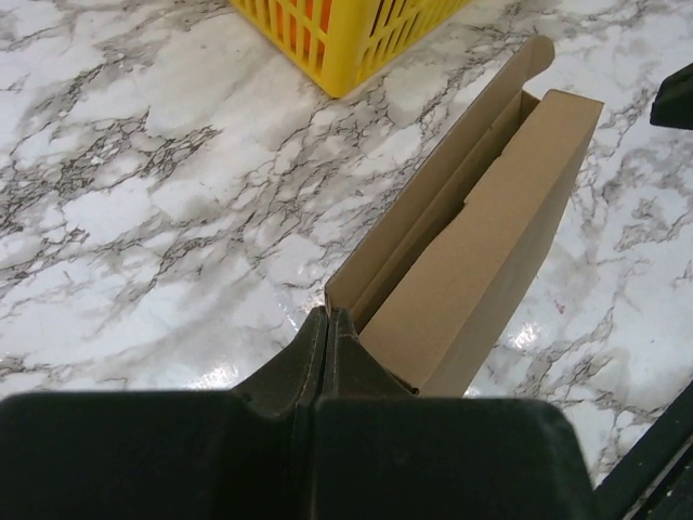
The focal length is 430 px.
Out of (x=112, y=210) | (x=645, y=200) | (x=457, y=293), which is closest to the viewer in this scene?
(x=457, y=293)

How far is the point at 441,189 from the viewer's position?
0.635 ft

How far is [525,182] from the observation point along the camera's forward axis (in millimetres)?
196

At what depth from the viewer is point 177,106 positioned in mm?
330

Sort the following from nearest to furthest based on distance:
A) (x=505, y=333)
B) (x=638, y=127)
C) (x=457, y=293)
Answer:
(x=457, y=293), (x=505, y=333), (x=638, y=127)

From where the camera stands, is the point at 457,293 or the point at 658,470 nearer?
the point at 457,293

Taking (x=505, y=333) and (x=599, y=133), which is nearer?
(x=505, y=333)

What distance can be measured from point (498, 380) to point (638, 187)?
23.1cm

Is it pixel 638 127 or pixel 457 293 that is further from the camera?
pixel 638 127

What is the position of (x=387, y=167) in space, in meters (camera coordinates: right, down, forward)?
(0.031, -0.079, 0.345)

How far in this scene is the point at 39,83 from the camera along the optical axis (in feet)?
1.038

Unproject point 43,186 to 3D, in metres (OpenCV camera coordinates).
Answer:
(-0.214, -0.055, 0.294)

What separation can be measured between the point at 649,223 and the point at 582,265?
87 mm

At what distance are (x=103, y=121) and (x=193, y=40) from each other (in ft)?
0.335

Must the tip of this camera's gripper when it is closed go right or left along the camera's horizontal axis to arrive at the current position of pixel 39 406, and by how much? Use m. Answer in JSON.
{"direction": "left", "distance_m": 0.018}

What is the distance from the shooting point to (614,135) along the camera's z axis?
1.300 ft

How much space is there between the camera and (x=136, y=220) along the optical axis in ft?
0.979

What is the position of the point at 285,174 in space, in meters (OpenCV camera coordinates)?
(-0.050, -0.070, 0.328)

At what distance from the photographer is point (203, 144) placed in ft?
1.062

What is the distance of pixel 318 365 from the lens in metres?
0.094

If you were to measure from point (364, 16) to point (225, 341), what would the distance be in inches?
8.88

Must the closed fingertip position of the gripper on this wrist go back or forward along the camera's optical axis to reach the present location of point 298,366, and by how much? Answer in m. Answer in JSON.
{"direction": "back", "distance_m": 0.057}

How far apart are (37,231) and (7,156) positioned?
2.46 inches

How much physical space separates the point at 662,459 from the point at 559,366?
0.102 m

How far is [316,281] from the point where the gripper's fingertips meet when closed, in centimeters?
16.0

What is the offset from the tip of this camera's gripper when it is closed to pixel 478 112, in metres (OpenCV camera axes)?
(0.068, -0.092, 0.054)

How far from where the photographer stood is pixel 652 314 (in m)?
0.346
